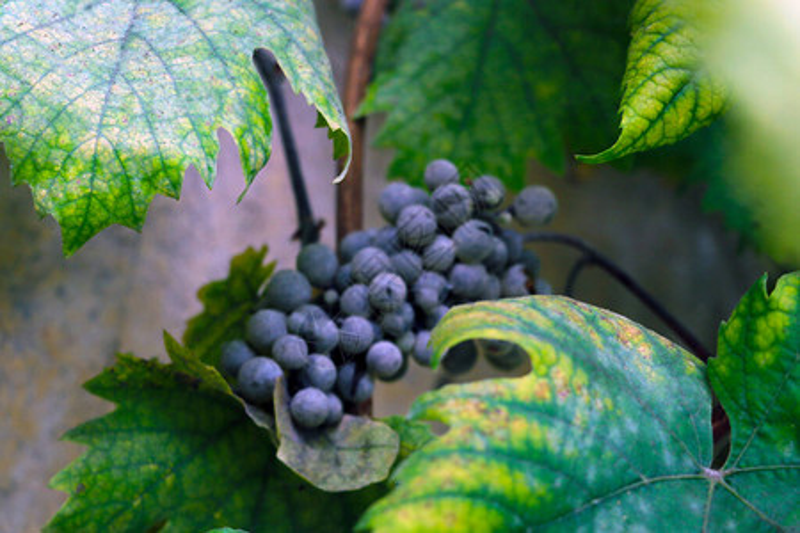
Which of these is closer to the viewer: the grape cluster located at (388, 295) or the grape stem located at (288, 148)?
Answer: the grape cluster
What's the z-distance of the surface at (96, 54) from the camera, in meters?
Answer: 0.310m
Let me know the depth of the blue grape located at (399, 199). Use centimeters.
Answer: 35.4cm
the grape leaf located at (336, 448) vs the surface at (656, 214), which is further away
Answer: the surface at (656, 214)
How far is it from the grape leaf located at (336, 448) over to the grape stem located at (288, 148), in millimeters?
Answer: 125mm
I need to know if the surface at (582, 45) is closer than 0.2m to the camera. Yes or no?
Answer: no
